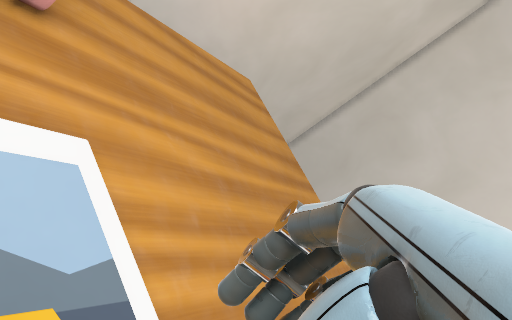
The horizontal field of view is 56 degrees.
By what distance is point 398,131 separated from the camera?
2.292m

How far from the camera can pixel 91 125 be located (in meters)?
0.658

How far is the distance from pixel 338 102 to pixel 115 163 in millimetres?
1862

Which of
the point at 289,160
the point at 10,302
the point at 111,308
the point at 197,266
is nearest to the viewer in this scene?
the point at 10,302

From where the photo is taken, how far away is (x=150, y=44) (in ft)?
3.369

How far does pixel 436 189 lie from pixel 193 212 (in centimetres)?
169.6

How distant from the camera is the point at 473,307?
76mm

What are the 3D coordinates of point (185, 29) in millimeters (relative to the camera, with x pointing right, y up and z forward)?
(-208, 386, 1419)

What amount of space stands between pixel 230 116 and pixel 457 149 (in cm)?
137.4

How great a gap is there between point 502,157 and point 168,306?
1917 millimetres

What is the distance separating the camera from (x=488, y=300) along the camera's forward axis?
0.074m

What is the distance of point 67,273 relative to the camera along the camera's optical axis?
45.0 cm

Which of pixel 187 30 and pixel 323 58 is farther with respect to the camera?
pixel 323 58

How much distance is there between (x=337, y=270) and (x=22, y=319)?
886mm

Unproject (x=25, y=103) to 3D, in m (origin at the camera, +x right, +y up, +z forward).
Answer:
(-0.273, 0.067, 0.570)

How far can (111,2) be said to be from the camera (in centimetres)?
98.5

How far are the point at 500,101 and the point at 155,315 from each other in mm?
2029

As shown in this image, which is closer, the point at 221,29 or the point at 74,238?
the point at 74,238

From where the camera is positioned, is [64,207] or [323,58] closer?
[64,207]

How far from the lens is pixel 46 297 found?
1.361 ft

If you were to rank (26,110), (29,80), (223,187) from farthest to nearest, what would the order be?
1. (223,187)
2. (29,80)
3. (26,110)

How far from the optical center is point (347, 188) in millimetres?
2362

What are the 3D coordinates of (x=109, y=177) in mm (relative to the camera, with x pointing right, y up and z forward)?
(-189, -23, 621)
